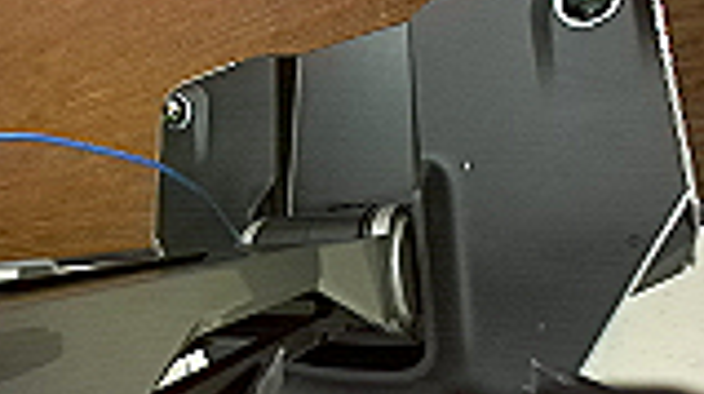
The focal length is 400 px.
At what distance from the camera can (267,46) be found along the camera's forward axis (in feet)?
2.81

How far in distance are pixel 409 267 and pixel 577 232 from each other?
159 mm

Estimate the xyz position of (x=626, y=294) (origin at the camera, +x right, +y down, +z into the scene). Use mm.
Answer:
(237, 84, 346)

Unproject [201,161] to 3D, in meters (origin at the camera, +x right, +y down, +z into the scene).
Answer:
(-0.222, -0.052, 0.588)

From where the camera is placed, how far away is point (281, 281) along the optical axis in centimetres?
24.0

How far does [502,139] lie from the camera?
1.334 ft

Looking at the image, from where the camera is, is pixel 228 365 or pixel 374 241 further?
pixel 374 241

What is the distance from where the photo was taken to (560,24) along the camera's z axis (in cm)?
39.7

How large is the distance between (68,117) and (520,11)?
123.1 centimetres

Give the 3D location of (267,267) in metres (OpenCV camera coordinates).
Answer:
(-0.048, 0.041, 0.229)

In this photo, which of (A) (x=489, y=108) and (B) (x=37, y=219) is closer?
(A) (x=489, y=108)

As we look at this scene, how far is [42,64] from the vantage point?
1.17m

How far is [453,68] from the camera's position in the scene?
0.44m

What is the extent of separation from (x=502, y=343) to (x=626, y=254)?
13.5 cm

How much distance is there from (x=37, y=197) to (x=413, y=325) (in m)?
1.17

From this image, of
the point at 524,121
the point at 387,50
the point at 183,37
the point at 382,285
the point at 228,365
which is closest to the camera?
the point at 228,365

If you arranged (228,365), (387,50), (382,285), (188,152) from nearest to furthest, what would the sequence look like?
(228,365) < (382,285) < (387,50) < (188,152)

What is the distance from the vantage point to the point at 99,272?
7.25 inches

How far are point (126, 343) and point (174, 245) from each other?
0.47m

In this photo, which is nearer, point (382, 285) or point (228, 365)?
point (228, 365)

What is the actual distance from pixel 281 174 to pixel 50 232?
930mm

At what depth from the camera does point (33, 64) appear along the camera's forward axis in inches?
46.86

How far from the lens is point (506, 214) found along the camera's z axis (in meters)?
0.39
